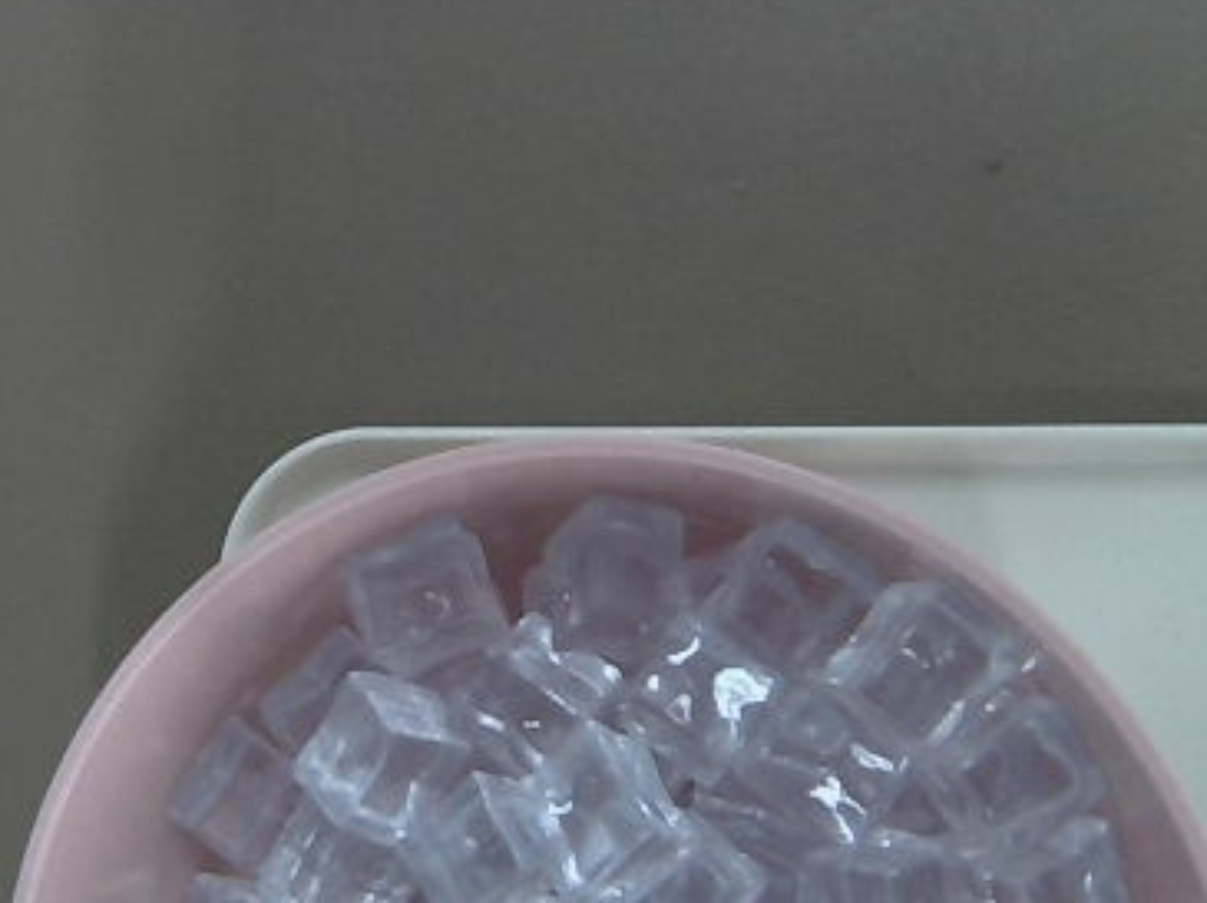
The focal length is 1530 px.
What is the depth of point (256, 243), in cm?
36.1
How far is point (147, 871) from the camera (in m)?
0.291
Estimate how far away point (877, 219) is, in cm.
33.7
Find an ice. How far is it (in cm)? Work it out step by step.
Position in the image: (388, 749)
Endpoints: (343, 824), (425, 688)
Size in pixels = sqrt((425 - 343)**2 + (824 - 688)**2) = 159 px
True size ~ 2.9 cm
Distance from the camera = focal length * true size / size in pixels = 1530 * 2.9 / 159 = 27.9 cm
